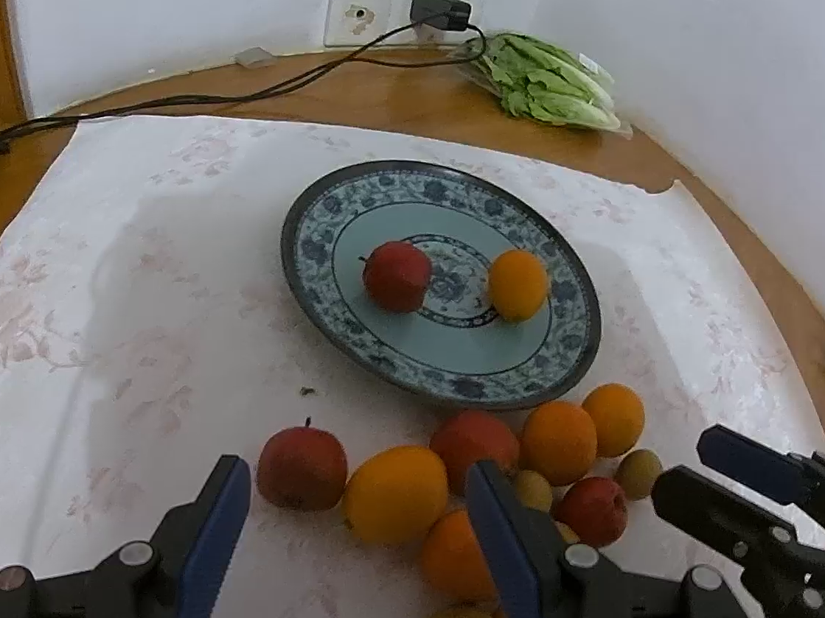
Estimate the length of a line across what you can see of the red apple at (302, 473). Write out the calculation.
Actual size ~ 2.9 cm
Opposite edges: (302, 426), (302, 511)
Size in pixels = 511 - 426 = 85 px
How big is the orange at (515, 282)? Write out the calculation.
Actual size ~ 3.3 cm
Opposite edges: (495, 258), (538, 310)
Size in pixels = sqrt((538 - 495)**2 + (310 - 258)**2) = 67 px
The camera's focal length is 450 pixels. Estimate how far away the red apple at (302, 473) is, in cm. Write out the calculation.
Depth = focal length * actual size / size in pixels = 450 * 2.9 / 85 = 15.4 cm
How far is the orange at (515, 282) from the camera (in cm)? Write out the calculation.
Depth = focal length * actual size / size in pixels = 450 * 3.3 / 67 = 22.2 cm
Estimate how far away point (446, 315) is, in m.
0.220
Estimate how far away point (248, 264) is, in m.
0.222
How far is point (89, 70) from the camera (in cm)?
30.0
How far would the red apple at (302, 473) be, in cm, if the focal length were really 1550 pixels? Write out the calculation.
Depth = focal length * actual size / size in pixels = 1550 * 2.9 / 85 = 52.9 cm
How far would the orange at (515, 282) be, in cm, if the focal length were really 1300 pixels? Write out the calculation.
Depth = focal length * actual size / size in pixels = 1300 * 3.3 / 67 = 64.0 cm
